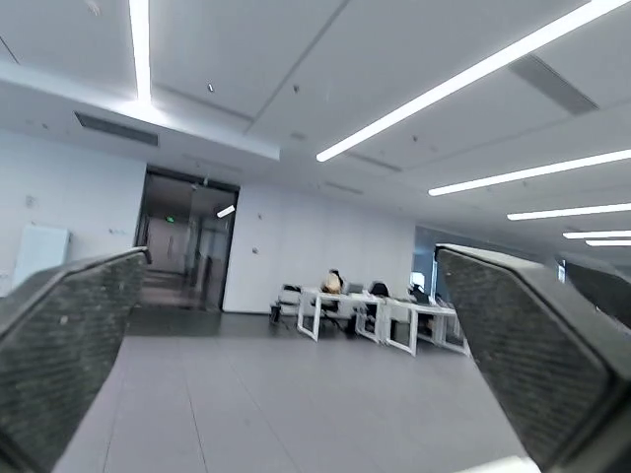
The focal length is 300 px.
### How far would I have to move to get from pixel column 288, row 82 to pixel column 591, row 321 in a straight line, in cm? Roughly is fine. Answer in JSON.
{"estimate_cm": 300}

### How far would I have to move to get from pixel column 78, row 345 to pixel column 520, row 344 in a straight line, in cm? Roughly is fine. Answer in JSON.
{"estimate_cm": 11}

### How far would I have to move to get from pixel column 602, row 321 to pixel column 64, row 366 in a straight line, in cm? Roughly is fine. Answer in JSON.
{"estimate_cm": 13}

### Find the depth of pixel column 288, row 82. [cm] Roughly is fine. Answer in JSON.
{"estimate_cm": 266}

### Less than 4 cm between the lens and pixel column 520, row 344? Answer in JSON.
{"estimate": false}

